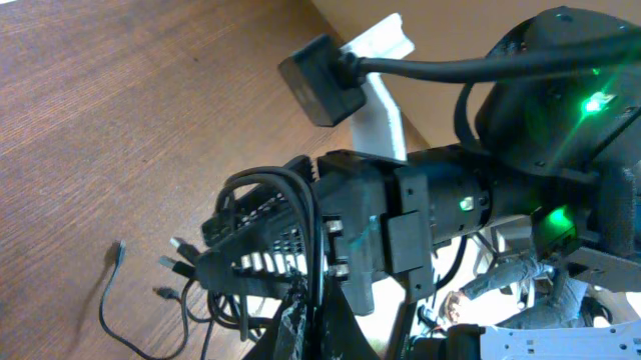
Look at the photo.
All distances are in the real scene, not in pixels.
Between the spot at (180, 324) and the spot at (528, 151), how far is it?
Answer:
0.389 metres
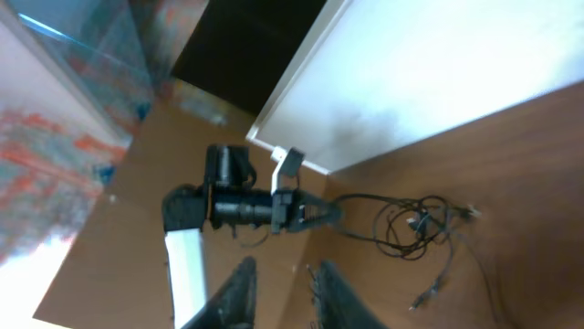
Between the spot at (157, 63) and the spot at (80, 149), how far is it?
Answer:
0.807 metres
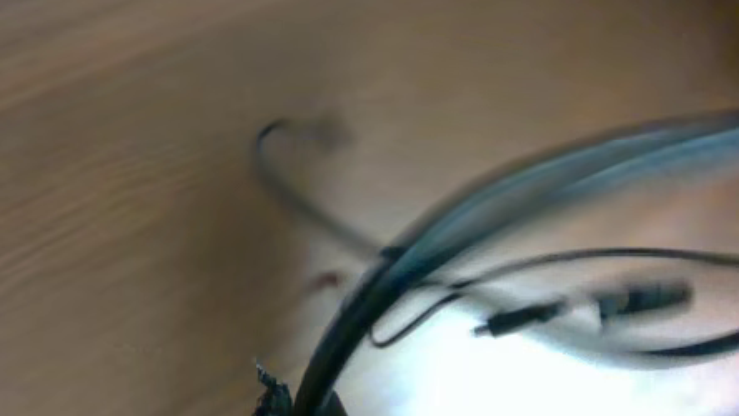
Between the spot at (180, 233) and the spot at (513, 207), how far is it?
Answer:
0.305 metres
